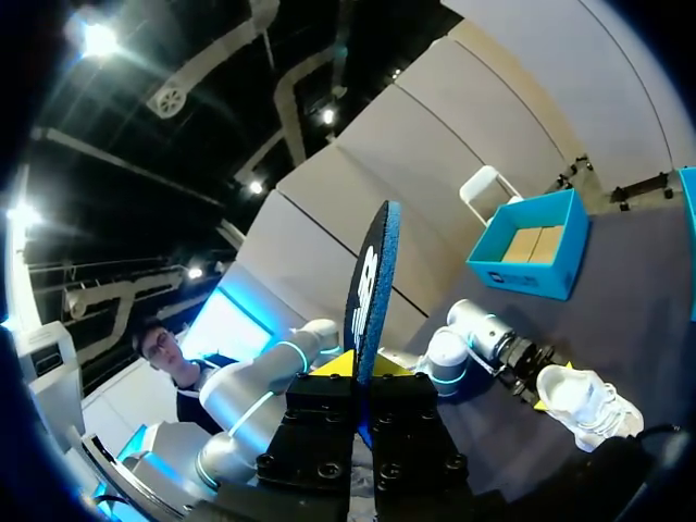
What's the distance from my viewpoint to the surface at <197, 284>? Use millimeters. Roughly 5014 mm.
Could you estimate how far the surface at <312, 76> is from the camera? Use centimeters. Roughly 358.7 cm.
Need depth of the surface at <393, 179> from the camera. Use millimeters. Roughly 1898 mm.
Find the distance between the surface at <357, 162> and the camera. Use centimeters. Roughly 184.5 cm.
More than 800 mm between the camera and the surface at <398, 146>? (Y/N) Y.
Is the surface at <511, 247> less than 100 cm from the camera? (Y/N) Y.
